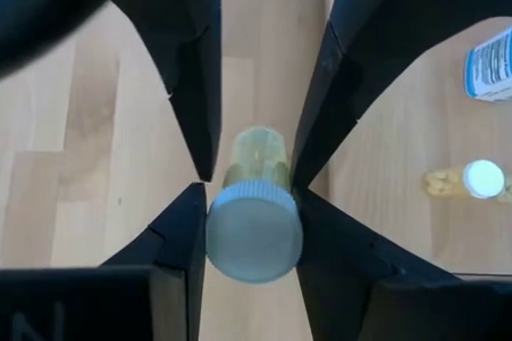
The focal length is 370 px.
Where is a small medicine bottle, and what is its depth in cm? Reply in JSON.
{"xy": [475, 180], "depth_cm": 26.0}
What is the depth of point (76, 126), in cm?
35.1
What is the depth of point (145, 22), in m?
0.090
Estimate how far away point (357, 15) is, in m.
0.078
